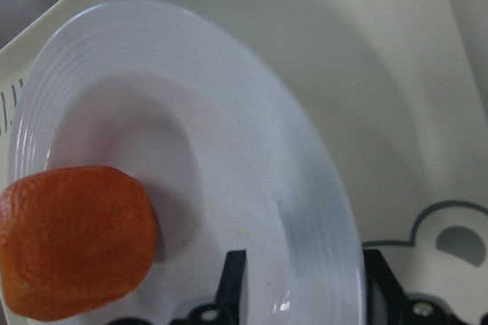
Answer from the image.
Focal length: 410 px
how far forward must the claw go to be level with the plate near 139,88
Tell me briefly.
Approx. 3.7 cm.
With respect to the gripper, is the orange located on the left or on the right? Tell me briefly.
Left, no doubt.
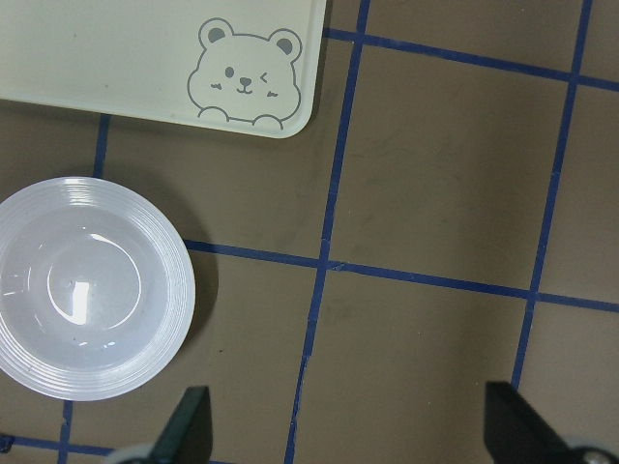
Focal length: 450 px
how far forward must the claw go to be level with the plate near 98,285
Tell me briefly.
Approx. 30.8 cm.
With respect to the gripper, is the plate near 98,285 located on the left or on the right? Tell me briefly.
Left, no doubt.
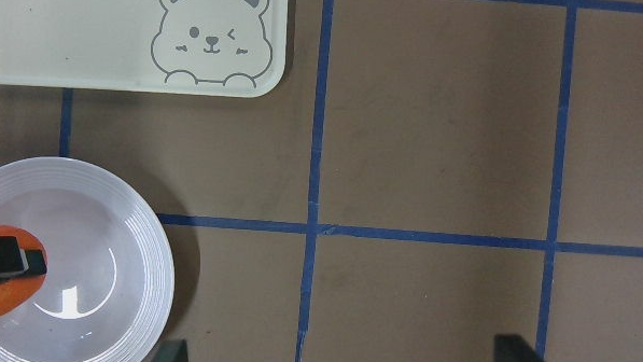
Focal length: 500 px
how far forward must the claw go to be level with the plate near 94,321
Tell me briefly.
Approx. 31.7 cm.
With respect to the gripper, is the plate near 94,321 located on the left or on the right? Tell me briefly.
Left, no doubt.
